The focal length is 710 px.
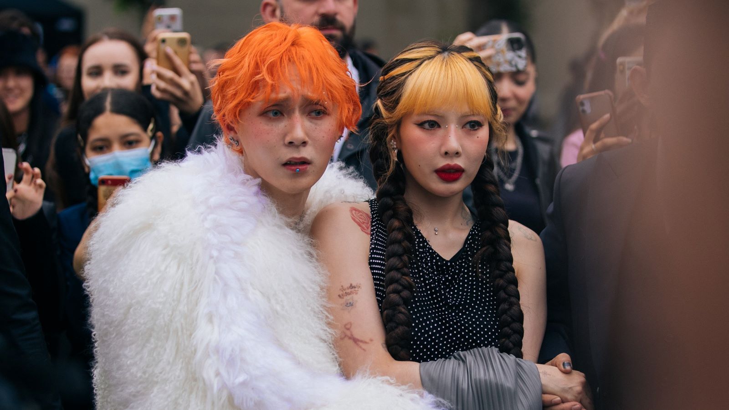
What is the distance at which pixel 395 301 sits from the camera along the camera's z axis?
2.23m

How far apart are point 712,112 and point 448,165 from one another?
79 centimetres

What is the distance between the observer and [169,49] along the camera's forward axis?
355 centimetres

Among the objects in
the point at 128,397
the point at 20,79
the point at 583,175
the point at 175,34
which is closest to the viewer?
the point at 128,397

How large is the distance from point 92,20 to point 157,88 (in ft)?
19.1

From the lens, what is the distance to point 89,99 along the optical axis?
3664mm

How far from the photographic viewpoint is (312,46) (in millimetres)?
2256

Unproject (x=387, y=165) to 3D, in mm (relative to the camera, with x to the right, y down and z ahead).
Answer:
(82, -139, 2496)

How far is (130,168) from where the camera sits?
11.1ft

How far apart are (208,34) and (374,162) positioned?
6120 mm

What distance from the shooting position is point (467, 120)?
2.34 meters

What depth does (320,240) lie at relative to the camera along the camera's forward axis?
235 cm

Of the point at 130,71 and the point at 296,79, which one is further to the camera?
the point at 130,71

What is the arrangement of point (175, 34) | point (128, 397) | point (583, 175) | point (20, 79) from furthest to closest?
point (20, 79), point (175, 34), point (583, 175), point (128, 397)

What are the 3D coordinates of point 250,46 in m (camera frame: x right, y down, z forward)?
(-0.36, -0.50, 2.24)

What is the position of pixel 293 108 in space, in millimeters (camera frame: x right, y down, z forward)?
(-224, -302, 2234)

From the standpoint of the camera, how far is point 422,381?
2139mm

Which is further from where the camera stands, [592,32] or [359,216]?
[592,32]

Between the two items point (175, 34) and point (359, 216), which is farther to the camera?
point (175, 34)

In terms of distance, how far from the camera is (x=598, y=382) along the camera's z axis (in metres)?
2.42

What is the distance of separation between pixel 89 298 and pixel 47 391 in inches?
34.6

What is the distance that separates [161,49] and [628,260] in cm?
243

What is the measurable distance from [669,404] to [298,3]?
2376mm
